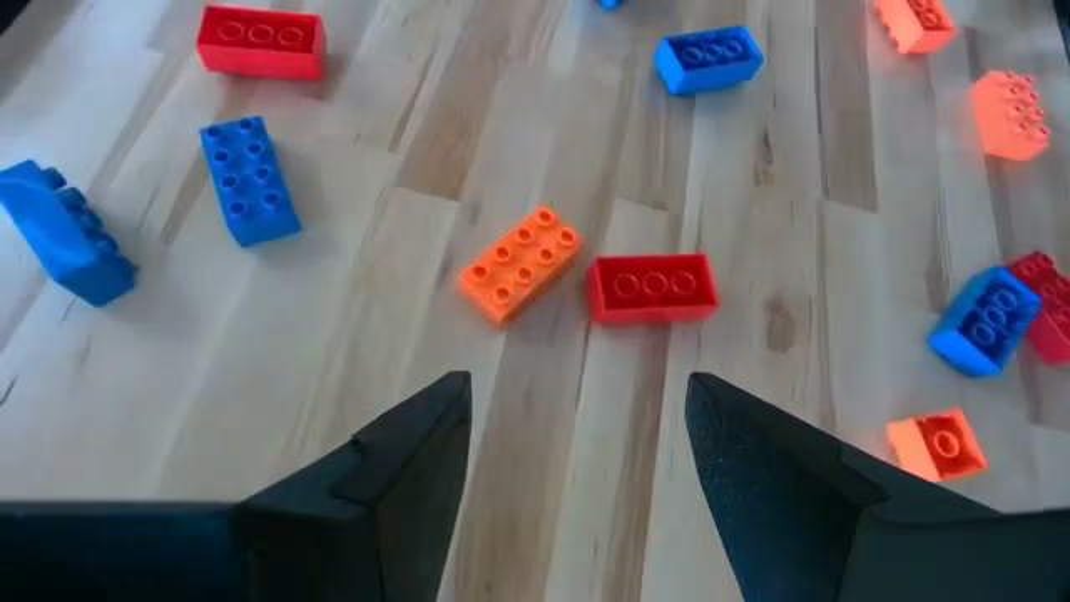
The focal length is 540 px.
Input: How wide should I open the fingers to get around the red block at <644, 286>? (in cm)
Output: 3.5cm
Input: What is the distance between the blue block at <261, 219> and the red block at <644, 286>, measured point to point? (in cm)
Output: 19.6cm
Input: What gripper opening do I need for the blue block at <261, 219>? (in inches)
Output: 1.2in
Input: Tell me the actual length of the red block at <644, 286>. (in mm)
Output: 67mm
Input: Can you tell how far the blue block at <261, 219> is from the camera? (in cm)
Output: 26.8cm
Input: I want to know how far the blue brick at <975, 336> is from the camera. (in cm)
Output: 30.2cm
